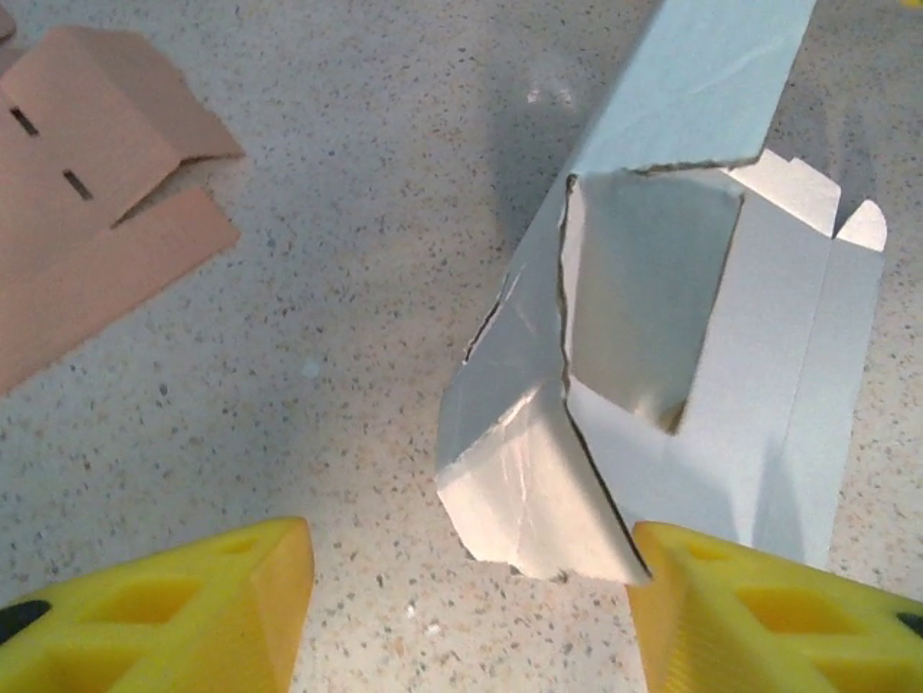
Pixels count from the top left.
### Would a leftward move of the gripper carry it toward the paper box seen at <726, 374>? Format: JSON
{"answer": false}

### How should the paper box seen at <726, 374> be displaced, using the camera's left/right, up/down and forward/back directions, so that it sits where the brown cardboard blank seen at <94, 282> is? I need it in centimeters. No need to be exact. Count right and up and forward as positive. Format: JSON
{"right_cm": -29, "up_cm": 4, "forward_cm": -1}

